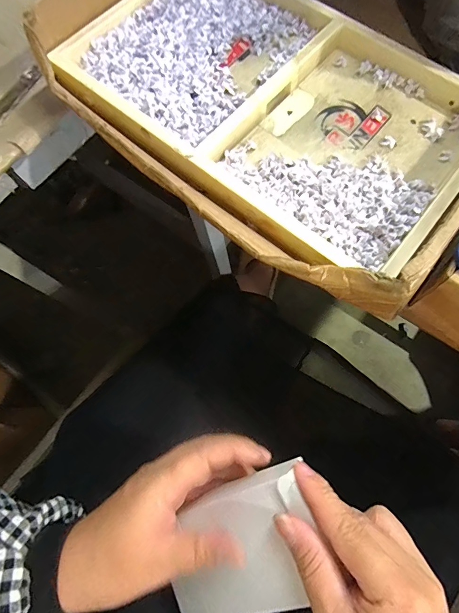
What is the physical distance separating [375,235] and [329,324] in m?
0.770

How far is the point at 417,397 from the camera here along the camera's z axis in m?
0.910

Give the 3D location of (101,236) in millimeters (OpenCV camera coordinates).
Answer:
(-410, -230, 1180)

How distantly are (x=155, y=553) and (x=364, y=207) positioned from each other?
0.254 meters

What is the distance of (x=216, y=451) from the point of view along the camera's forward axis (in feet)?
0.784

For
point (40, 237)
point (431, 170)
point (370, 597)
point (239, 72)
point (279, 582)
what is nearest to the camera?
point (370, 597)

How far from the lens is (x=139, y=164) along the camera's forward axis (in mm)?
258

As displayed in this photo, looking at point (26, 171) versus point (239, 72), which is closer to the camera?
point (239, 72)

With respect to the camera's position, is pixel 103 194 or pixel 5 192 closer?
pixel 5 192

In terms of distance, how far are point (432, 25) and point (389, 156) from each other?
0.125 metres

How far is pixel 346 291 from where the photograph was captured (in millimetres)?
224

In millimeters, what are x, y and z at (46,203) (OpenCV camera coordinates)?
(-564, -324, 1135)

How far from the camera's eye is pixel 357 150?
0.271m

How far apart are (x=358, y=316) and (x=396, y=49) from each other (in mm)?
781

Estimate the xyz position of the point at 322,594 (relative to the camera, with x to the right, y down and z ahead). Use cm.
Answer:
(4.9, 14.9, 19.1)

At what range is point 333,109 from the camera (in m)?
0.283

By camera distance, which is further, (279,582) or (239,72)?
(239,72)

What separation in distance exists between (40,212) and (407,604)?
1252 mm

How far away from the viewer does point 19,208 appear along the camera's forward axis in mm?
1124

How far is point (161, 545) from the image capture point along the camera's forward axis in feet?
0.706

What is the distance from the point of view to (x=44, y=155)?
0.345m

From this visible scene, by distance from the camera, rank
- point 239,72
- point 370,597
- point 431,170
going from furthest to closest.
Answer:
point 239,72, point 431,170, point 370,597

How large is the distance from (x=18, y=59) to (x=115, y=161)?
843mm
